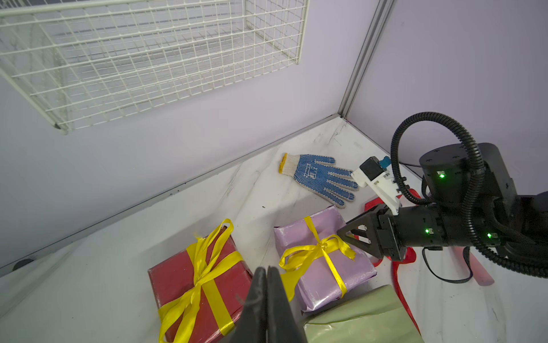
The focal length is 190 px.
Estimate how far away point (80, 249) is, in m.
0.394
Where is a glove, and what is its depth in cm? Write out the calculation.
Pixel: (311, 169)
Opposite edges: (286, 153), (345, 188)
Apparent span = √((345 - 286)² + (188 - 153)²) = 69 px
Real span ≈ 19.1 cm
Depth = focal length · real span / apparent span = 190 · 19.1 / 69 = 52.6 cm
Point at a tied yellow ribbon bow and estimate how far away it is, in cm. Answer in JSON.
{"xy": [303, 254], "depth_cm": 34.0}
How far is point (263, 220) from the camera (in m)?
0.460
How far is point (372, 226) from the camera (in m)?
0.304
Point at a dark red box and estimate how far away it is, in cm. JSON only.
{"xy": [172, 275], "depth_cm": 31.0}
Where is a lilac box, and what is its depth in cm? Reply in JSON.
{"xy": [318, 289], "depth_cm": 31.0}
